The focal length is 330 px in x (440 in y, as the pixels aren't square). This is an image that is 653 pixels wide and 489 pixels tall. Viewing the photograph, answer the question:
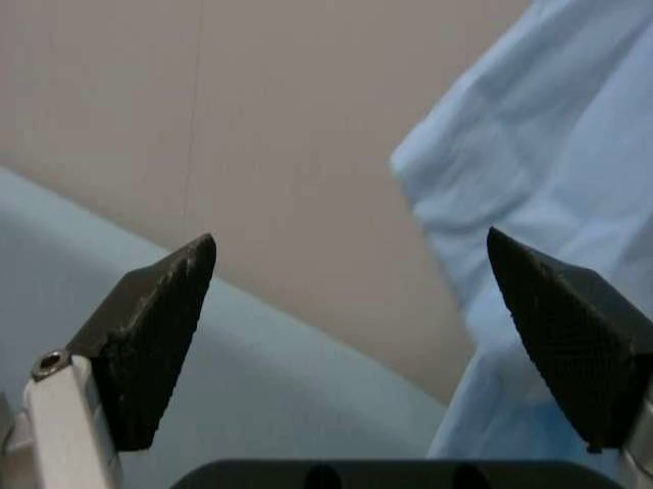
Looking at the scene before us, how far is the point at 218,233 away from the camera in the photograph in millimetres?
691

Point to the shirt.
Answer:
(551, 183)
